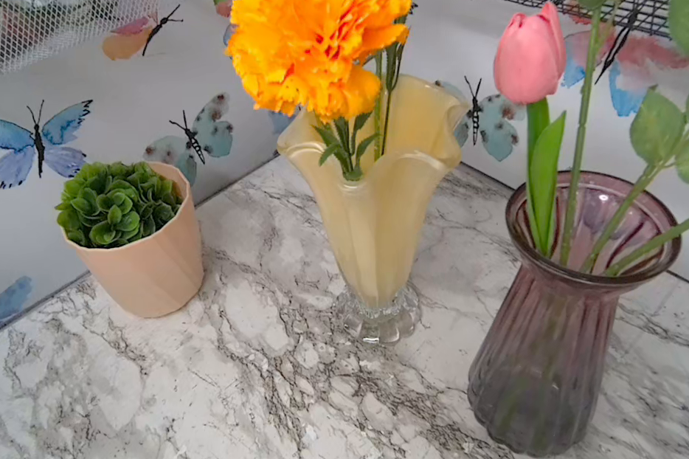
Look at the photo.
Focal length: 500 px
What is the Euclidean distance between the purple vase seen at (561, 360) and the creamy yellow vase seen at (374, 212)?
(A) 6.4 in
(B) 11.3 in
A
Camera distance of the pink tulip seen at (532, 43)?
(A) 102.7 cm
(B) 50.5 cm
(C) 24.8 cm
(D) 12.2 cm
C
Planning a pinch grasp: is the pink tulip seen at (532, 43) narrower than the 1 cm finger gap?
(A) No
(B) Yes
A
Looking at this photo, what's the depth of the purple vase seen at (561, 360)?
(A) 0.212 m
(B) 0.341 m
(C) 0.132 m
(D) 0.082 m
B
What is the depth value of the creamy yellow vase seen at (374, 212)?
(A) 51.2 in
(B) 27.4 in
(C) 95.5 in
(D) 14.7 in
D
